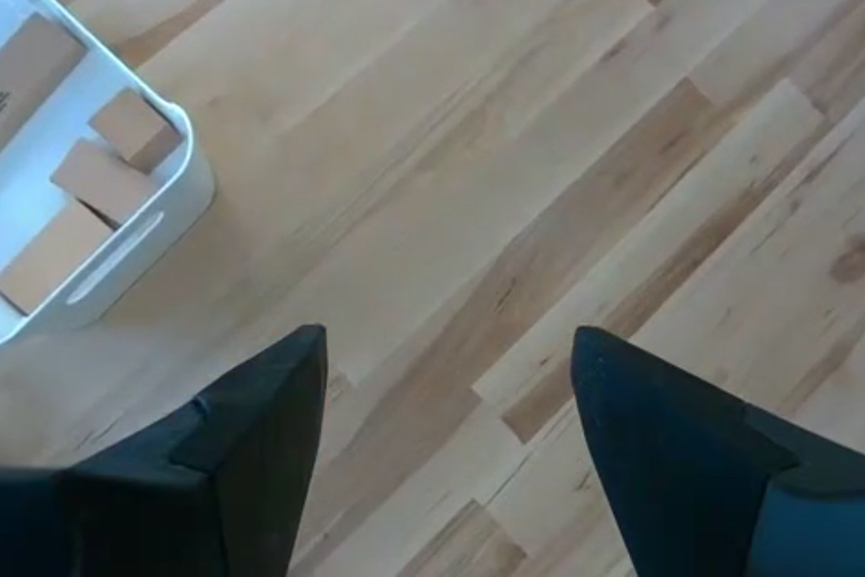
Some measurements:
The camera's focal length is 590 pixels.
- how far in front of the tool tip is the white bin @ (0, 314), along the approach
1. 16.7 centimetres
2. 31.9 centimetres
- 1
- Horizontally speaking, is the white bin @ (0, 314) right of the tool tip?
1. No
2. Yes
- 1
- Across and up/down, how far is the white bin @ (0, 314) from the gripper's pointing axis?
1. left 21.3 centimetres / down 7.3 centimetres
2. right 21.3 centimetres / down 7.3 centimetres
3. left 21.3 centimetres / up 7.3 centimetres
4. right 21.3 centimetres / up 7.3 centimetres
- 1
